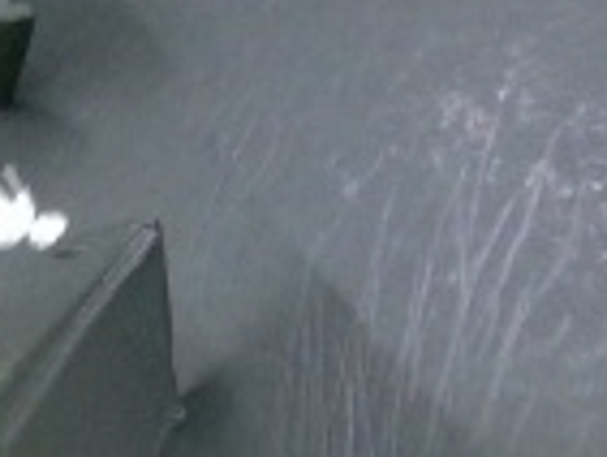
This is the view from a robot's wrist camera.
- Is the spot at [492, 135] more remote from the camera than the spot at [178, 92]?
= no
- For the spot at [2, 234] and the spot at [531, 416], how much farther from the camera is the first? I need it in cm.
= 3.5
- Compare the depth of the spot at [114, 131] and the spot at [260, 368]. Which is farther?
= spot at [114, 131]
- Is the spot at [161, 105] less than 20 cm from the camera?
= yes
